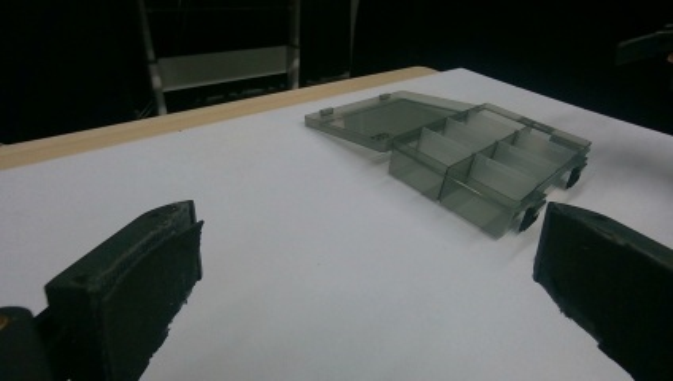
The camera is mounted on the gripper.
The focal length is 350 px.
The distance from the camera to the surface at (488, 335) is 221 millimetres.
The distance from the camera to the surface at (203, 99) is 2088 millimetres.
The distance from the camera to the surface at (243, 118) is 441 millimetres.
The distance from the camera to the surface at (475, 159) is 331 millimetres.
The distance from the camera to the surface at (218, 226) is 278 millimetres.
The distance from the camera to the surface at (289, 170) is 352 millimetres.
